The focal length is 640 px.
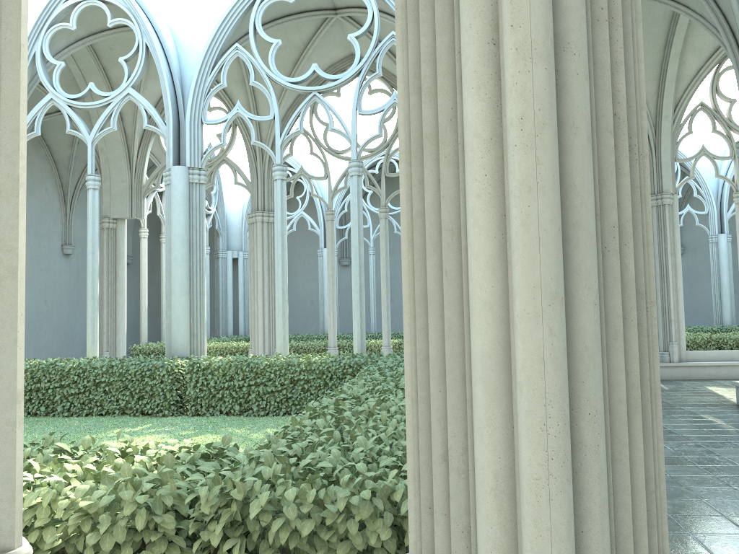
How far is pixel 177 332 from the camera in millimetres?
10417

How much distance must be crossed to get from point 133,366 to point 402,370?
4.81 meters

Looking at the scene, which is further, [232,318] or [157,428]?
[232,318]

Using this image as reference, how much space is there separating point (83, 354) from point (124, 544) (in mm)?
21530

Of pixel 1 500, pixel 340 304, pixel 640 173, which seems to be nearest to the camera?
pixel 640 173

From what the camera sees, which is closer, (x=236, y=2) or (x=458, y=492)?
(x=458, y=492)

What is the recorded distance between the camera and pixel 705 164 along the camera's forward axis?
75.8 feet

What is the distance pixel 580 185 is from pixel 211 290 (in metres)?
28.1

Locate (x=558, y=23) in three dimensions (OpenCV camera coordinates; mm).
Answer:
(485, -651, 1643)

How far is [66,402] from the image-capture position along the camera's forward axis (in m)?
9.84

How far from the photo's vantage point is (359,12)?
12.5 meters

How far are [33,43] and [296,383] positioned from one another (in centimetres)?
769

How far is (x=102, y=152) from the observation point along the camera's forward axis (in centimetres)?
1563

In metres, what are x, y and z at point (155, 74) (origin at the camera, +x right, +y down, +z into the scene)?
(-5.05, -4.78, 15.10)

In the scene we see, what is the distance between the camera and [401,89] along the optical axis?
189 cm

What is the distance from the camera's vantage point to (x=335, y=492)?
7.44 feet

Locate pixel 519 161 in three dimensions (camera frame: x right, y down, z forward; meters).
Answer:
(0.37, -0.28, 1.56)

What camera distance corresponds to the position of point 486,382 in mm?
1622

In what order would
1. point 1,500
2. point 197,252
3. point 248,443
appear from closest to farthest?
point 1,500
point 248,443
point 197,252

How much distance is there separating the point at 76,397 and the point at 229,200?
15867 mm

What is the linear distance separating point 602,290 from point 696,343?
15.3 metres

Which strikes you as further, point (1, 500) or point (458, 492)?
point (1, 500)

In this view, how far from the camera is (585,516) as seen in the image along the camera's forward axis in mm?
1563
